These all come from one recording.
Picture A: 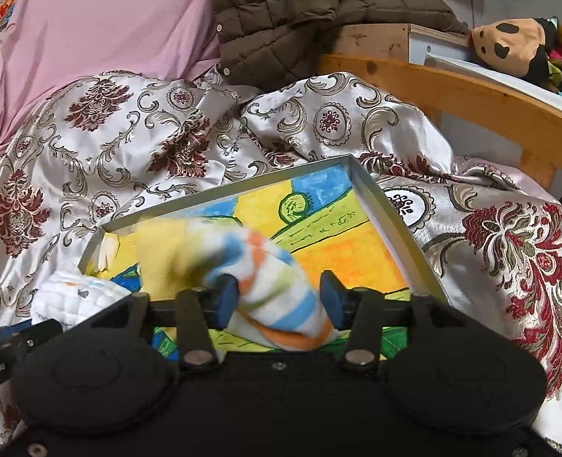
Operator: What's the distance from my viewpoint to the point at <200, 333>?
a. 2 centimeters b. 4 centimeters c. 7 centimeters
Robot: c. 7 centimeters
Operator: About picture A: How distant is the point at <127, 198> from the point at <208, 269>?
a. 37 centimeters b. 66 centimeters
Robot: a. 37 centimeters
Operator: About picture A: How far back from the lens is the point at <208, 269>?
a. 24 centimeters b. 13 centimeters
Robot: b. 13 centimeters
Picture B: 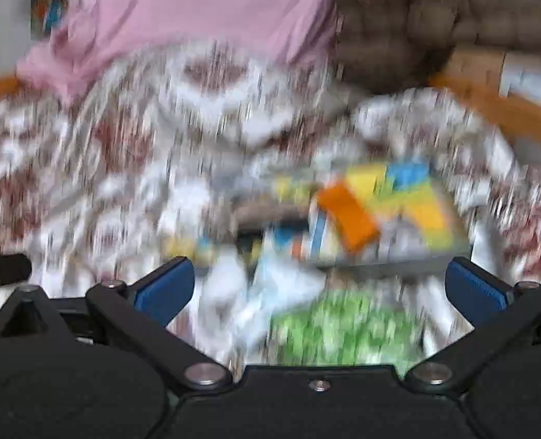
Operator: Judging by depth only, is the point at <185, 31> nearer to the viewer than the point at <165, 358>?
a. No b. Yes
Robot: a. No
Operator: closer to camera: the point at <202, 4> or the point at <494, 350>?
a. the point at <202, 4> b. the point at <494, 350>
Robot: b. the point at <494, 350>
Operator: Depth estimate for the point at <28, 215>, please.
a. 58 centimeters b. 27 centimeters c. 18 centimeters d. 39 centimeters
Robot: a. 58 centimeters
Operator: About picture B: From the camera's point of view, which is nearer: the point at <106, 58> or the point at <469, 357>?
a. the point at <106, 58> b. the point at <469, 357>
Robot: b. the point at <469, 357>
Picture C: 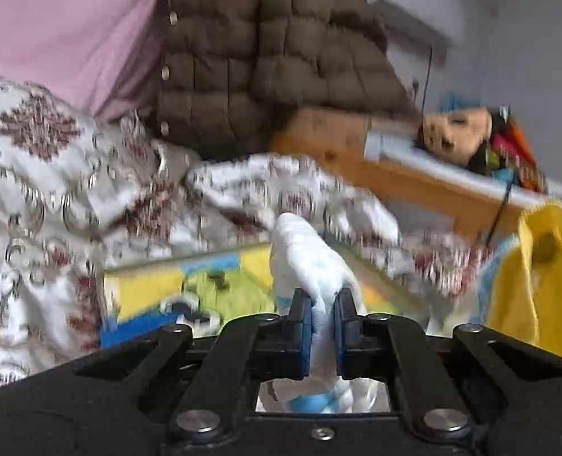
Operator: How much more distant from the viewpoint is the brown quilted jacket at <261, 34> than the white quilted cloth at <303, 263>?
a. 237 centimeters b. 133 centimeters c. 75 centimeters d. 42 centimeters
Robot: c. 75 centimeters
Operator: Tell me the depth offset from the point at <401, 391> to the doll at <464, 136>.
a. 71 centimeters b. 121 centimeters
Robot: a. 71 centimeters
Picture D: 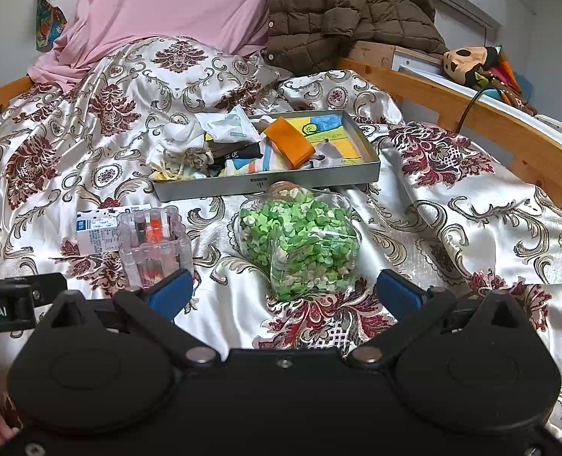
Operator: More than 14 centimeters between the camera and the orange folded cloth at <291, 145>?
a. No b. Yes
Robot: b. Yes
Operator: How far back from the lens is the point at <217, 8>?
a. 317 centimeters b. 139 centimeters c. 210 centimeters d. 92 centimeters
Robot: d. 92 centimeters
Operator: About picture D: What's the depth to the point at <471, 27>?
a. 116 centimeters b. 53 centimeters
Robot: a. 116 centimeters
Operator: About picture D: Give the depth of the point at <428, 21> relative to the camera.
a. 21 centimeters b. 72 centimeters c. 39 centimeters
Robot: b. 72 centimeters
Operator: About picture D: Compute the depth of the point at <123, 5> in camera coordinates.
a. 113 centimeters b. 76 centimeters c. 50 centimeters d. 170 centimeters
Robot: b. 76 centimeters
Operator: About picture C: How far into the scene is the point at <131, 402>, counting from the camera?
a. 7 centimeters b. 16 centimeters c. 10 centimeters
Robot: a. 7 centimeters
